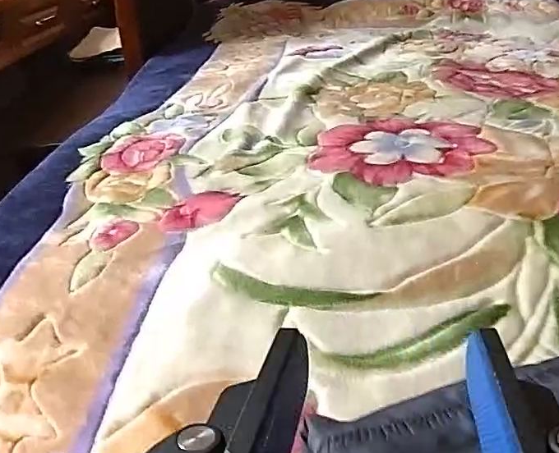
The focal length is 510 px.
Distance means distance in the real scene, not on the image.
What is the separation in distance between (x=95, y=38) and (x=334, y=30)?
0.72 meters

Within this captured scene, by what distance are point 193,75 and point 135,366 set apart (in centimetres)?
70.2

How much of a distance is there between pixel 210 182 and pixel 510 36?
843mm

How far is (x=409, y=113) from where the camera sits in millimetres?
628

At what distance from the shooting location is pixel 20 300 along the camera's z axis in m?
0.39

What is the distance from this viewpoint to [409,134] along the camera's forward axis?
1.862 ft

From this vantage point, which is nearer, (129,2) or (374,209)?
(374,209)

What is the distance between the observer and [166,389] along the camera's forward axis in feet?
0.96

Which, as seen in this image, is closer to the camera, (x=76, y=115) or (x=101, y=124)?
(x=101, y=124)

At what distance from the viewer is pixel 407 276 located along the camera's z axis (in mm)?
353

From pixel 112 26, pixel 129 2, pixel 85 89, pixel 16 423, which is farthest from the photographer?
pixel 112 26

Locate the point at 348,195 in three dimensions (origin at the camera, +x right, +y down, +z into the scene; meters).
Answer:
(0.063, -0.028, 0.463)

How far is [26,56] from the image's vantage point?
1.24m

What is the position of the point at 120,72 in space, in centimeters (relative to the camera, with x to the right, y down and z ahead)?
(-40.8, -37.3, 118.2)

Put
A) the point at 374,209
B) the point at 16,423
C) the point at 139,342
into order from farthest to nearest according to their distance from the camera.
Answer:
the point at 374,209 → the point at 139,342 → the point at 16,423

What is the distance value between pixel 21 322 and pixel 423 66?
2.413 feet

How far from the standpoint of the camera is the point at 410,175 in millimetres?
483

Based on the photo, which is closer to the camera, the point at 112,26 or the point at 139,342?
the point at 139,342

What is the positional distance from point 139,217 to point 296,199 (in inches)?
6.01

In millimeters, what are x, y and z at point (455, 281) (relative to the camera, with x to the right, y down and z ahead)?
(123, 40, 340)

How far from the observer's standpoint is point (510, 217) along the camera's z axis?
1.304ft

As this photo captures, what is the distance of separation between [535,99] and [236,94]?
455 millimetres

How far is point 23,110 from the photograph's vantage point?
114.5 centimetres
